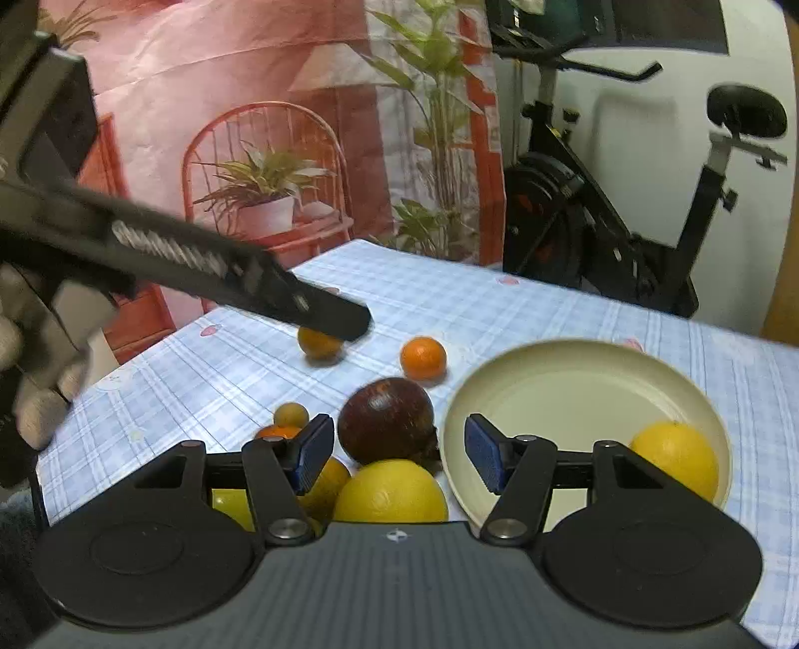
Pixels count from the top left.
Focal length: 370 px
Input: I'm about to grab the small orange @ 423,357. How wide is it? Give it in cm.
Output: About 3.7 cm
Input: Checking: how far is the yellow lemon @ 389,489 from my camera right now? Give it in cm.
Output: About 15.4 cm
